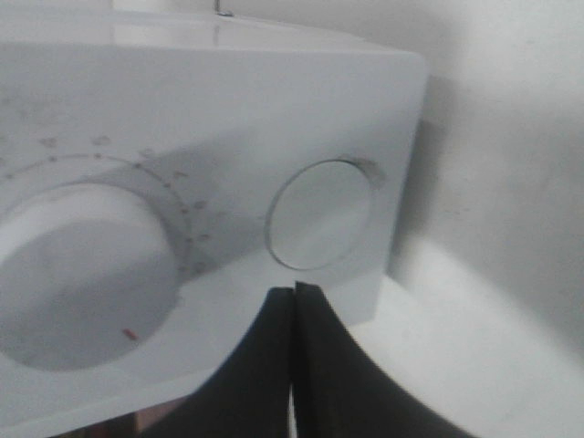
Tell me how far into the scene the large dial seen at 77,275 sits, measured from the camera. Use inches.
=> ~3.6 in
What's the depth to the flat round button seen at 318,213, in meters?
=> ~0.133 m
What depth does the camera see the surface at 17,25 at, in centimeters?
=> ~11.4 cm
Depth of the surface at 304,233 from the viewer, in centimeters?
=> ~13.4 cm
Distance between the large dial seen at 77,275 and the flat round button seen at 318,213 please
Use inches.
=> ~2.6 in
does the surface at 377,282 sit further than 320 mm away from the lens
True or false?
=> false
